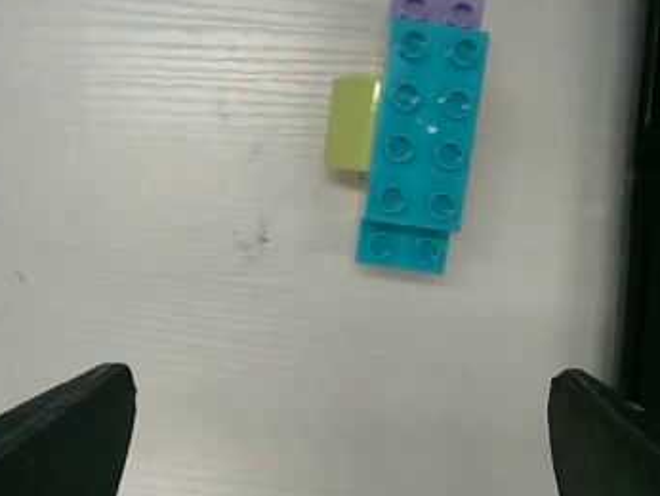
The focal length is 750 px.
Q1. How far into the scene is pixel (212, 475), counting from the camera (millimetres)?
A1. 301 mm

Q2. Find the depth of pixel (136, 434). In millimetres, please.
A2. 300 mm

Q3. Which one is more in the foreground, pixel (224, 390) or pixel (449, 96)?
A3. pixel (449, 96)

